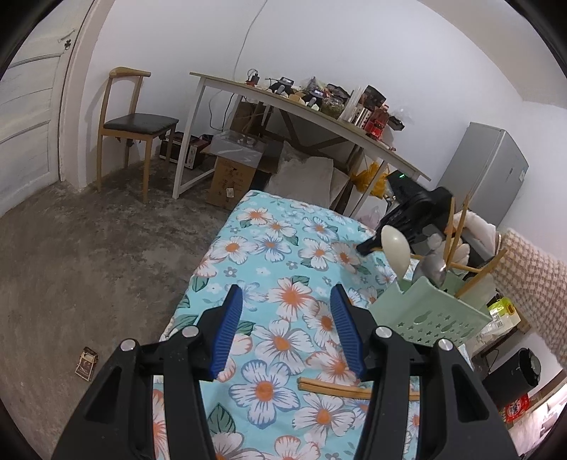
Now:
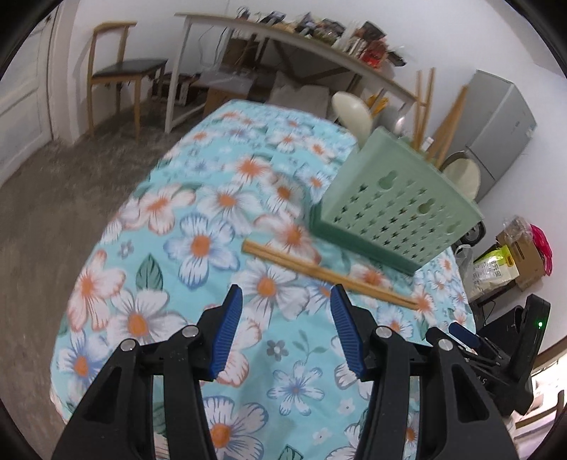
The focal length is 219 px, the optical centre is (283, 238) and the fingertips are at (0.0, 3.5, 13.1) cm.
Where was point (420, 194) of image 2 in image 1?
[445, 320]
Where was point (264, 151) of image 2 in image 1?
[301, 272]
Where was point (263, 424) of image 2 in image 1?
out of view
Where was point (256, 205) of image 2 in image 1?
[307, 343]
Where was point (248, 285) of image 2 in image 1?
[309, 418]
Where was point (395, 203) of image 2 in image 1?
[424, 329]
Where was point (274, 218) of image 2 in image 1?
[323, 354]
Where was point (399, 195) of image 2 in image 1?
[429, 324]
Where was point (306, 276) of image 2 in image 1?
[350, 399]
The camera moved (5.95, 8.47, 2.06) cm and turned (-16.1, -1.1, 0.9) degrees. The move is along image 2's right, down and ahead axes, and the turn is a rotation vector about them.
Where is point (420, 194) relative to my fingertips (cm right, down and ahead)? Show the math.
Match in image 1: (445, 320)
Lens distortion: too large to triangulate
Depth by eye ~ 19.2 cm
Right of the camera ~ 14.2 cm
Down from the camera ~ -4.5 cm
Offset = (right, down, depth) - fingertips = (14.2, -4.5, 19.2) - (0.0, 3.5, 13.1) = (14.2, -8.0, 6.1) cm
Between the fingers? no
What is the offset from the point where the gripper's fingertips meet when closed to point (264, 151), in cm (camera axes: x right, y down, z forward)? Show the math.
Match in image 1: (301, 272)
Lens distortion: too large to triangulate
Depth by eye ~ 29.6 cm
Right of the camera ~ -2.8 cm
Down from the camera ~ -12.5 cm
Offset = (right, down, depth) - fingertips = (-2.8, -12.5, 29.6) - (0.0, 3.5, 13.1) = (-2.8, -16.0, 16.5) cm
Between the fingers? no
